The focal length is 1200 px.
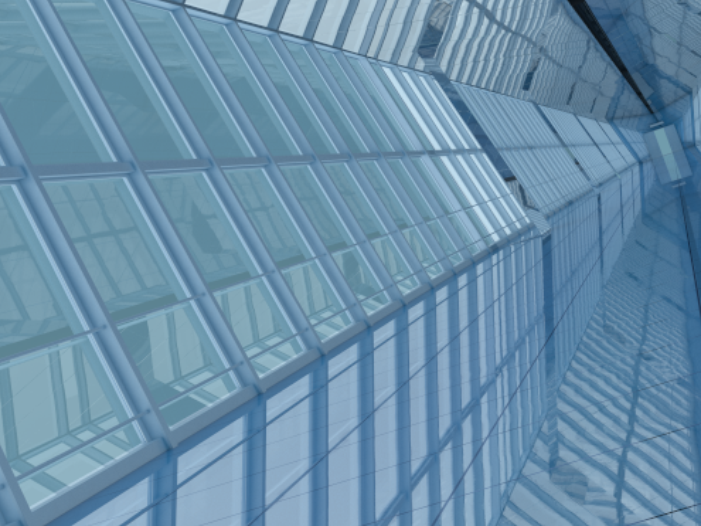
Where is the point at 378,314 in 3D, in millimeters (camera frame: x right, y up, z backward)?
(361, -582, -16189)

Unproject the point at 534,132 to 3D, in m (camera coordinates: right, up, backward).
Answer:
(6.58, 4.39, -44.11)

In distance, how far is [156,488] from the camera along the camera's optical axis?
788 cm

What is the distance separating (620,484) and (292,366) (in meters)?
8.61

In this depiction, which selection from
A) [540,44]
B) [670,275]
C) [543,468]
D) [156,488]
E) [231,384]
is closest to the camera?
[543,468]

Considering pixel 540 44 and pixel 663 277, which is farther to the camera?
pixel 540 44

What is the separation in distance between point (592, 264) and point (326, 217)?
18104 mm

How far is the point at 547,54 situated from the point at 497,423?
25204 mm

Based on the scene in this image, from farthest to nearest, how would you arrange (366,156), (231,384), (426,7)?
(231,384) → (366,156) → (426,7)

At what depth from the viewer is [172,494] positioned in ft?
24.4

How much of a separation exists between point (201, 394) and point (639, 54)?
16.2 m

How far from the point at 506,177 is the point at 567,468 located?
21.5m

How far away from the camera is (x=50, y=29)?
11.9 metres

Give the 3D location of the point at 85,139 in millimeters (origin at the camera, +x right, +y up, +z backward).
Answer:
(-7489, 3370, -35276)

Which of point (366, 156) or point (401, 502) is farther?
point (366, 156)

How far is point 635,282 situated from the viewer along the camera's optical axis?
10.0 m

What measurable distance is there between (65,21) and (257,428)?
3035 centimetres

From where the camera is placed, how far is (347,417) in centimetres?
804

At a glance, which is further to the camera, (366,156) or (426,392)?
(366,156)

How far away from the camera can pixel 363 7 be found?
58.7 ft

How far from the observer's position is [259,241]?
13620 mm

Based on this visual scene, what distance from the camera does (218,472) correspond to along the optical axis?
7.62m

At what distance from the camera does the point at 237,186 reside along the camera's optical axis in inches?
1233
